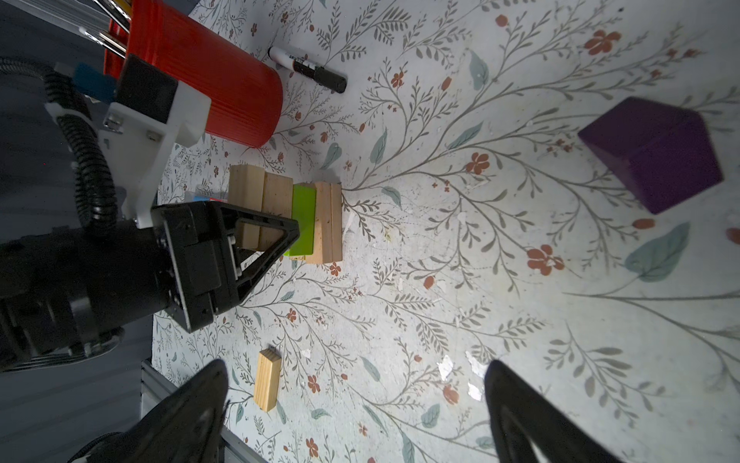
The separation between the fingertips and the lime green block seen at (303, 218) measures 0.16 metres.
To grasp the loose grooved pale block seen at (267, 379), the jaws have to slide left.
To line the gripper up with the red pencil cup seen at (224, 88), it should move 0.14 metres left and 0.09 metres up.
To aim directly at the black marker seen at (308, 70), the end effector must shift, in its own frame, up.
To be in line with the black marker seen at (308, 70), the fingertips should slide 0.05 metres left.
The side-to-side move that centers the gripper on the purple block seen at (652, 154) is 0.14 metres right.
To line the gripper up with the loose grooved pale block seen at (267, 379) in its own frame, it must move 0.21 metres down.
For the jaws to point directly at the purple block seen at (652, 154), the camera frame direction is up.
